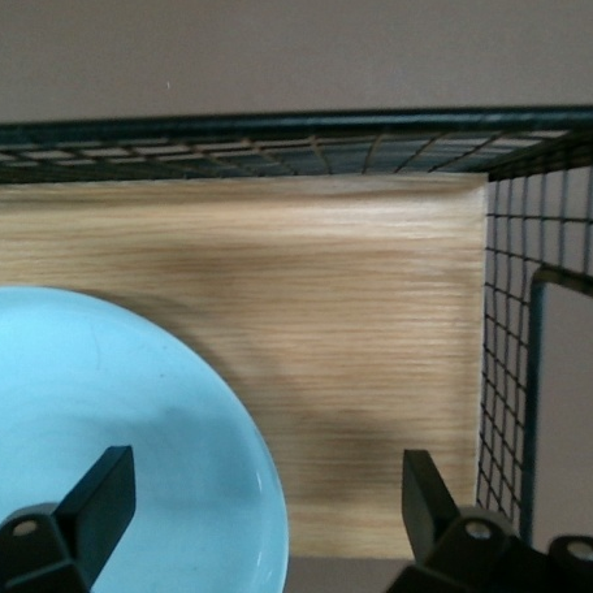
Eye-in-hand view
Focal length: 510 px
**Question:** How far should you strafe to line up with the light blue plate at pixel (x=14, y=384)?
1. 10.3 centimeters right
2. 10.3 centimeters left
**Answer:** 2. 10.3 centimeters left

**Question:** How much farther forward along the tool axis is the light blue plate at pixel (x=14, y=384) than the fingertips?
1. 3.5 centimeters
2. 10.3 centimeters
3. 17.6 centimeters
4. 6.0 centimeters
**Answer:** 1. 3.5 centimeters

